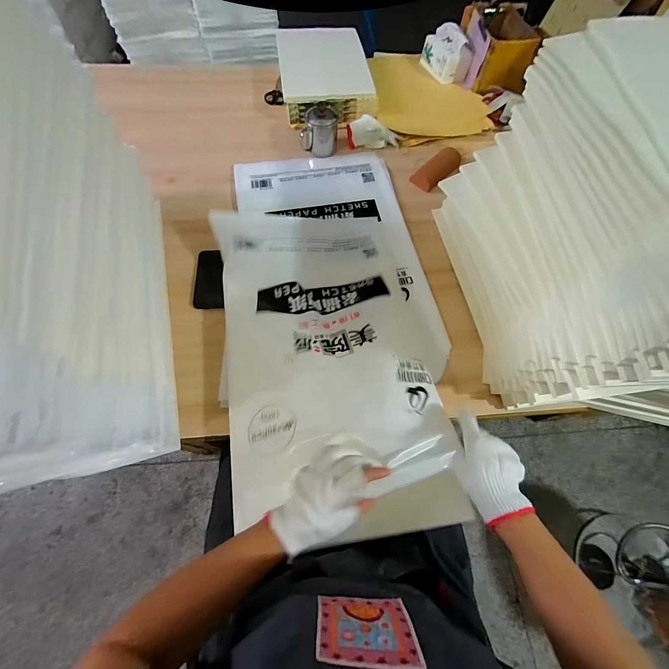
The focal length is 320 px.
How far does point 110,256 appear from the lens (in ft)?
1.658

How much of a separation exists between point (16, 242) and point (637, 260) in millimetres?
653

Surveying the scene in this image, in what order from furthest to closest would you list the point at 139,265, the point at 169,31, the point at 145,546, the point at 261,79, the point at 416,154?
1. the point at 169,31
2. the point at 145,546
3. the point at 261,79
4. the point at 416,154
5. the point at 139,265

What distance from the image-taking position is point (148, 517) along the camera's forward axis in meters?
1.203

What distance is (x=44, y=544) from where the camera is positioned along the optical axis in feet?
3.818

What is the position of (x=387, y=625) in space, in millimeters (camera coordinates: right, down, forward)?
(45, 249, 278)

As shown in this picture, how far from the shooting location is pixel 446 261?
77.6 cm

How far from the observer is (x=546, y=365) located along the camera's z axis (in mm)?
497

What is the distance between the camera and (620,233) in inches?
15.74

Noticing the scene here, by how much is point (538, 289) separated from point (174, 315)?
2.222 ft

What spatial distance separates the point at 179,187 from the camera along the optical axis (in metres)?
0.873

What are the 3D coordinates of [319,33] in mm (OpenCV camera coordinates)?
(-47, -946, 1021)

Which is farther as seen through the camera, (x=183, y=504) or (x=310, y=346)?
(x=183, y=504)

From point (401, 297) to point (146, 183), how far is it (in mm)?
615

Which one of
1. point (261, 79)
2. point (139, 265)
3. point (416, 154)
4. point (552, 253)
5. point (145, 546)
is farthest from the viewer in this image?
point (145, 546)

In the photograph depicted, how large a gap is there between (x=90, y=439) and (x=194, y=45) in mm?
1981

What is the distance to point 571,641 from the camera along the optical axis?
33.4cm

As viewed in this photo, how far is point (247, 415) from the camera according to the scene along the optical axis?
537 mm

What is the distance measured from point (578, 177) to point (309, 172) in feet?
2.040

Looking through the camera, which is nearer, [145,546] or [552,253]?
[552,253]

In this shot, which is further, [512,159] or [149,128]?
[149,128]

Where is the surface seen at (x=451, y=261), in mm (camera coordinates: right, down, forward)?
(279, -175, 773)

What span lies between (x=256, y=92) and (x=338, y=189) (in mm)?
462
